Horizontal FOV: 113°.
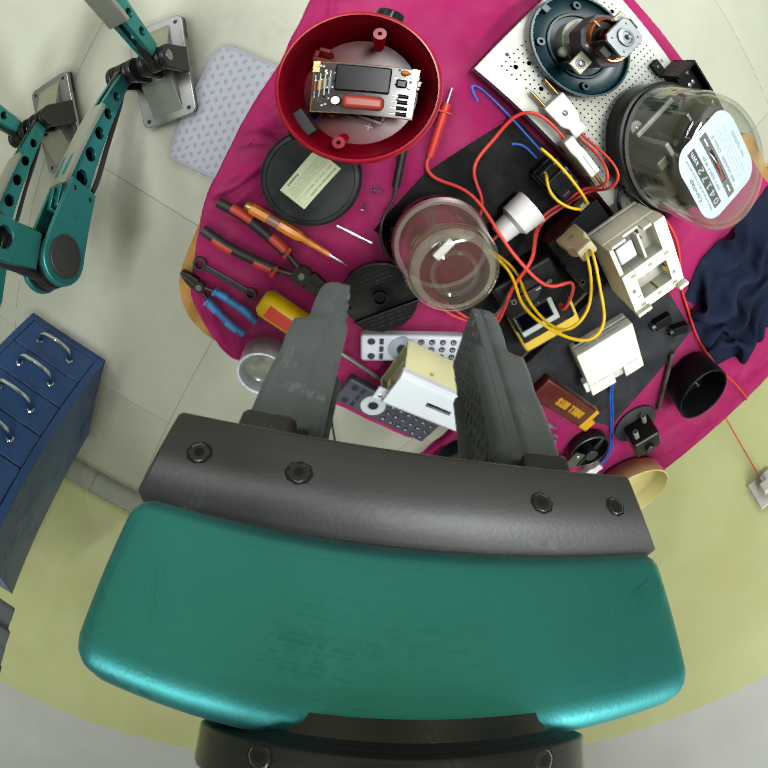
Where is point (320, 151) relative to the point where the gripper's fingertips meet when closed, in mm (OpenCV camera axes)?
(-42, -103, 31)

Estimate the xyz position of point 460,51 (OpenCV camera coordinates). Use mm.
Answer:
(68, -296, 253)

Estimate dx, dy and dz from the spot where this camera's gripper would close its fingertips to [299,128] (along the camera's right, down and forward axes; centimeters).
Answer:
(-5.7, -12.4, 3.5)

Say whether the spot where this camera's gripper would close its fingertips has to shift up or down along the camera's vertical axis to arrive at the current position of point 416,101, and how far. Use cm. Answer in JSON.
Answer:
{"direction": "up", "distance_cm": 16.2}

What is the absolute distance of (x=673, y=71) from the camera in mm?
210

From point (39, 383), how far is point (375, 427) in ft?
2.984

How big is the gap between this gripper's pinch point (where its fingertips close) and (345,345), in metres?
0.308

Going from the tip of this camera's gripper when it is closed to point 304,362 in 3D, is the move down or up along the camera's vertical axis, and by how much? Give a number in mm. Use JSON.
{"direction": "down", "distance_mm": 17}

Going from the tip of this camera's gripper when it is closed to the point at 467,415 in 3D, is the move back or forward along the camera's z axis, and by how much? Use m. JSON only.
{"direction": "back", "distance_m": 0.025}

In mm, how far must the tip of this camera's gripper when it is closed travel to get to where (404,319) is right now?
265

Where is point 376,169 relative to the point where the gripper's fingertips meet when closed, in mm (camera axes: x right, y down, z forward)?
(-15, -179, 176)

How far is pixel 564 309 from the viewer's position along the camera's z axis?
0.373 meters

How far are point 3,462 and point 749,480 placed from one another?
181.0 centimetres

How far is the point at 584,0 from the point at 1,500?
1.148m

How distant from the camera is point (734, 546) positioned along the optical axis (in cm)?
65.8

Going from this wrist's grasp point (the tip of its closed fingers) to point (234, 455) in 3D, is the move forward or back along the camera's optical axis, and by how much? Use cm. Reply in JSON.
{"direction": "back", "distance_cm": 9.0}

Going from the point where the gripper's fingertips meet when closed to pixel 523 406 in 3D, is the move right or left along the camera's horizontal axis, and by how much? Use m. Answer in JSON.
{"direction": "right", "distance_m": 0.030}

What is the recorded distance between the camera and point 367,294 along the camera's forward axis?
40.0 centimetres

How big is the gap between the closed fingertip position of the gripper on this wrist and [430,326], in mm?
296

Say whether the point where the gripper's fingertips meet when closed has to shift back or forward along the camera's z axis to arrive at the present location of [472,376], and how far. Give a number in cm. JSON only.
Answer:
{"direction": "back", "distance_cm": 2.3}
